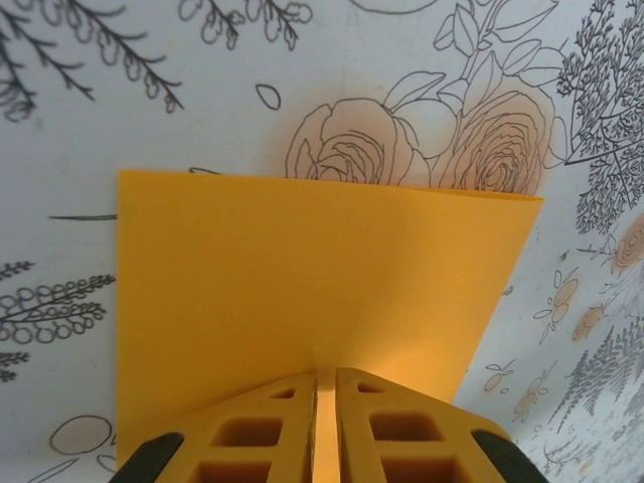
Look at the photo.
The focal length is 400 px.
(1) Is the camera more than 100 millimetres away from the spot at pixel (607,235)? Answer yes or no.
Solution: yes
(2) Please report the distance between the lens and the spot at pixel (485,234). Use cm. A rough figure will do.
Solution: 10 centimetres
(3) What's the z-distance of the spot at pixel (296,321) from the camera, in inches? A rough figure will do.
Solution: 3 inches
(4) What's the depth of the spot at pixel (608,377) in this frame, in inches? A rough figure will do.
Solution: 9 inches
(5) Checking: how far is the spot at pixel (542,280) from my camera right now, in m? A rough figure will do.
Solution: 0.13 metres
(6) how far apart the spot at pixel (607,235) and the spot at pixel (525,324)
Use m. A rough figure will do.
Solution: 0.04 metres
